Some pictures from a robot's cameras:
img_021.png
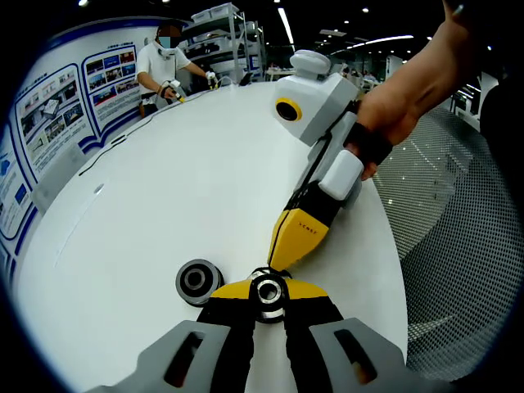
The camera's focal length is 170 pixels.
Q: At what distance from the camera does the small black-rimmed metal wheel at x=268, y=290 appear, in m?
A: 0.125 metres.
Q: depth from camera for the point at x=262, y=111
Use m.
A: 0.511 metres.
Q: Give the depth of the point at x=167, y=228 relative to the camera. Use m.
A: 0.194 metres.
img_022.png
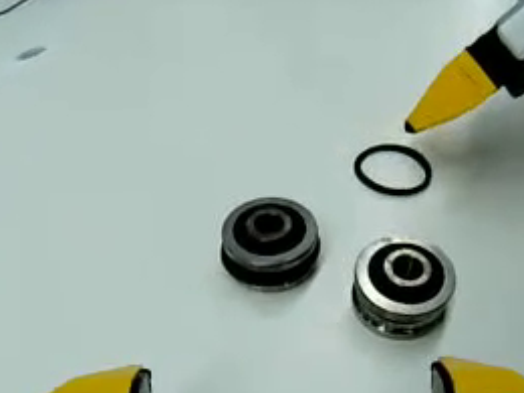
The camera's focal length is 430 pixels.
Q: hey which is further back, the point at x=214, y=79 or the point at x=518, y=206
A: The point at x=214, y=79.
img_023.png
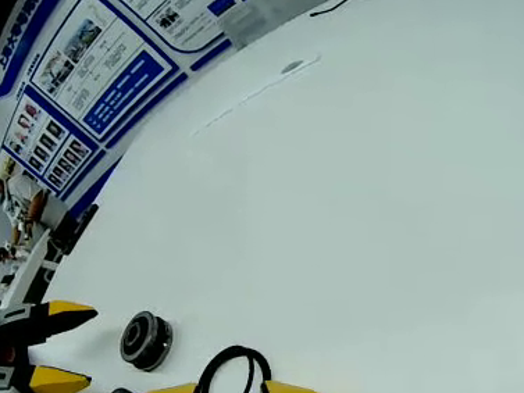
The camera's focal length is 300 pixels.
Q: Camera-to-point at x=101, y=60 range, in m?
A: 2.021 metres.
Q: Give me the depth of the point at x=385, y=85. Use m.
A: 0.243 metres.
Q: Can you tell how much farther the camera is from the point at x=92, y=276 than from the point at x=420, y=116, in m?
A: 0.186 metres.
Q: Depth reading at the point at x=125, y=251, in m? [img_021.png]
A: 0.167 metres.
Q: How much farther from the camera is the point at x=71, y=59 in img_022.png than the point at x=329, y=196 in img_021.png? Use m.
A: 0.305 metres.
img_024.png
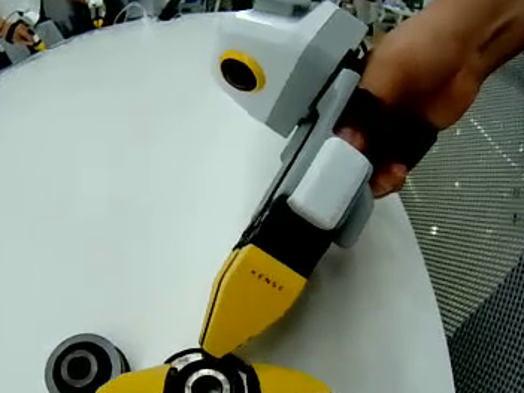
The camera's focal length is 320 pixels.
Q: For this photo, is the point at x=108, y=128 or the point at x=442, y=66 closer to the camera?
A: The point at x=442, y=66.
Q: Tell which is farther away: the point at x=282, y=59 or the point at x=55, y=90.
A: The point at x=55, y=90.
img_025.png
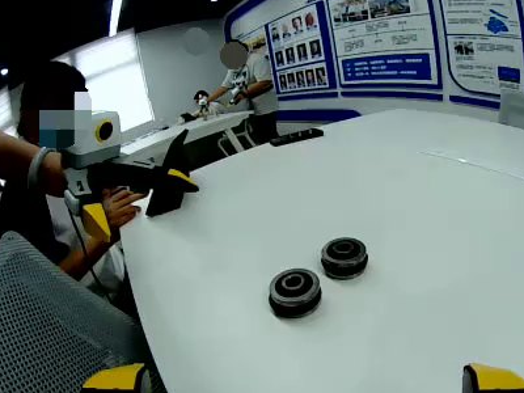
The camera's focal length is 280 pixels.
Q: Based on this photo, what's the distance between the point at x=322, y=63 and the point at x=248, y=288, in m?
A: 3.145 metres.
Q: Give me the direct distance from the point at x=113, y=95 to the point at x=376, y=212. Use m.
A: 4.666 metres.
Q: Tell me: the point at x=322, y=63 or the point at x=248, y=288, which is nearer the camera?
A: The point at x=248, y=288.
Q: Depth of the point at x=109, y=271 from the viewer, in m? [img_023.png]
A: 0.344 metres.
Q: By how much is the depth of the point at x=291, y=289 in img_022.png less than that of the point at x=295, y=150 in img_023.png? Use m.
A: 0.073 metres.
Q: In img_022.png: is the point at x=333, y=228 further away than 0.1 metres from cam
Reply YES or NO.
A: YES.
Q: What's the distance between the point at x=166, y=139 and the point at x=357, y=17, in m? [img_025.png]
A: 2.078 metres.
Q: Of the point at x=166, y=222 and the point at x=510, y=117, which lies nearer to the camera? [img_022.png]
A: The point at x=166, y=222.
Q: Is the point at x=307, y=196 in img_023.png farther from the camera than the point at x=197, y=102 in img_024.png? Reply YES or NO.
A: NO.
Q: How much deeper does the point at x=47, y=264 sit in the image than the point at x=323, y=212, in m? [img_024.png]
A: 0.067 metres.
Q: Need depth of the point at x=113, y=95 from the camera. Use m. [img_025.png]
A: 3.829 metres.
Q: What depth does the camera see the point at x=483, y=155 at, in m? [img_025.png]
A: 0.454 metres.
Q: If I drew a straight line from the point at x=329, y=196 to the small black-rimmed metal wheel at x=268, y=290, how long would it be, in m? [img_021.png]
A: 0.085 metres.
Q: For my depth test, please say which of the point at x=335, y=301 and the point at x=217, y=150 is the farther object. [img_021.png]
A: The point at x=217, y=150.
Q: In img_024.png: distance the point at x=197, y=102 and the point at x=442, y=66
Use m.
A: 0.323 metres.
